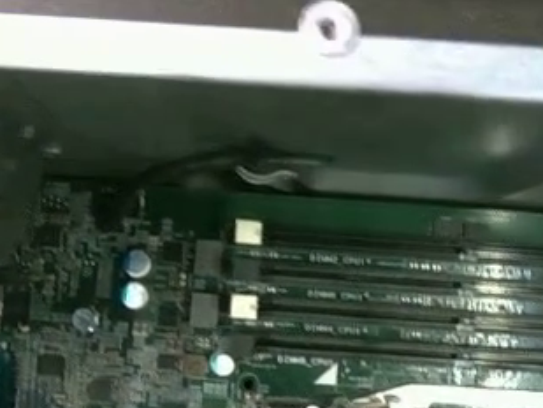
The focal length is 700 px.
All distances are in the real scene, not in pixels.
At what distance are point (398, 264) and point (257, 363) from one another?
0.051 metres

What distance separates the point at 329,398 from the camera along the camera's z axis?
0.204m

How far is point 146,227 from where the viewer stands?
20.6 centimetres

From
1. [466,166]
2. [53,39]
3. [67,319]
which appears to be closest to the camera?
[53,39]

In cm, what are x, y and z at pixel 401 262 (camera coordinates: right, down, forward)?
(3.8, 1.7, 20.8)

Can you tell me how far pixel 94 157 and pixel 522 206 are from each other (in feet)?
0.413

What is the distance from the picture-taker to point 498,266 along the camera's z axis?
0.689 ft

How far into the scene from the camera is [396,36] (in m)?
0.062

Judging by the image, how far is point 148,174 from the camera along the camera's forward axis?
7.74 inches

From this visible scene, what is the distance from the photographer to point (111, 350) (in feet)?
0.661

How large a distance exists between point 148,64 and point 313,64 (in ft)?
0.048

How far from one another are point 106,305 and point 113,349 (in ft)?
0.043

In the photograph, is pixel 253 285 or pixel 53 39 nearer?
pixel 53 39

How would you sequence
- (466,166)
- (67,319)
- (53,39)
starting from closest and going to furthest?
(53,39), (466,166), (67,319)

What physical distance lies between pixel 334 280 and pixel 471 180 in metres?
0.048

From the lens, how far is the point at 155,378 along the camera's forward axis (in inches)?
7.93

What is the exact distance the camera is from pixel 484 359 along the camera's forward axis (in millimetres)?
207

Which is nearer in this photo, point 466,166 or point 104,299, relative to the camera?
point 466,166

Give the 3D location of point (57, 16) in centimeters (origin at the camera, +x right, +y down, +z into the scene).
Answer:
(-1.9, -1.7, 6.1)

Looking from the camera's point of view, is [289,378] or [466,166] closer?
[466,166]

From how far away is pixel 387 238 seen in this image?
0.686 feet

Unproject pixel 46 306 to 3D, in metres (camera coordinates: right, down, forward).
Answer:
(-0.067, 0.031, 0.202)
